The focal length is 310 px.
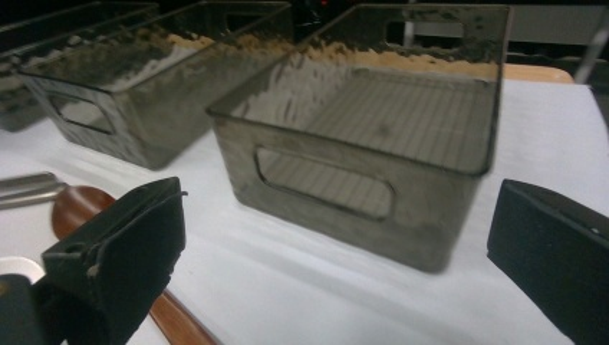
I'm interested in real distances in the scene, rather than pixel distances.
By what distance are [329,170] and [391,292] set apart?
0.350 ft

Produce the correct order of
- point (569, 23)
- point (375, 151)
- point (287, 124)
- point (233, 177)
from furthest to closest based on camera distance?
point (569, 23), point (287, 124), point (233, 177), point (375, 151)

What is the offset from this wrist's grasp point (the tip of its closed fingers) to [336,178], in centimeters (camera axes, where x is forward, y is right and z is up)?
(12.7, 1.7, 0.1)

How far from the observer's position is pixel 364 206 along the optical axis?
0.709ft

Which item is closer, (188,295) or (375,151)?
(375,151)

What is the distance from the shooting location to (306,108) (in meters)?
0.300

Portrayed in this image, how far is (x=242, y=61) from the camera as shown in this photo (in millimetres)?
332

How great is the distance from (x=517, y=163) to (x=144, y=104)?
0.293 m

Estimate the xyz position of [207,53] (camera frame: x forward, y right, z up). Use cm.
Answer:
(28.6, -8.8, 10.8)

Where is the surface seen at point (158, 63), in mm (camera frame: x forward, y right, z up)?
(410, -192, 142)

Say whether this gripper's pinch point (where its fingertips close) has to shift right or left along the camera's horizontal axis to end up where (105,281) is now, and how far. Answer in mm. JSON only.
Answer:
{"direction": "left", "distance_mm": 45}

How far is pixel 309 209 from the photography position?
191mm

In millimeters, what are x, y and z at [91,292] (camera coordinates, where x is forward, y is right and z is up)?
(54, -37, -21)

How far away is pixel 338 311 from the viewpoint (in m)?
0.164

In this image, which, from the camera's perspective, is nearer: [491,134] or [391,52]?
[491,134]

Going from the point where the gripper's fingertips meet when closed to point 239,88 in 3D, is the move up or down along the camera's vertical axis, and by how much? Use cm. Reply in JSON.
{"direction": "up", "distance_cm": 6.3}

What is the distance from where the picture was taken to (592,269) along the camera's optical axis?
60 mm

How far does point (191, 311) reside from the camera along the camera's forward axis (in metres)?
0.172

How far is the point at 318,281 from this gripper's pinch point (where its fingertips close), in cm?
8.6

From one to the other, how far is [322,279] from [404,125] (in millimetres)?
172

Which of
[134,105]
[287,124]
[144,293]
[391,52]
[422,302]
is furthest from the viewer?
[391,52]

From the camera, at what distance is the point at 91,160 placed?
0.972 feet

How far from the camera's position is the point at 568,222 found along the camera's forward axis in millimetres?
65

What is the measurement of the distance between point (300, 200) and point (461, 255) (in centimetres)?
10.0

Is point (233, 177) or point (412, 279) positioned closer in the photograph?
point (412, 279)

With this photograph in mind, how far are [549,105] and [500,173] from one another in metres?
0.127

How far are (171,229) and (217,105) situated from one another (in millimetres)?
133
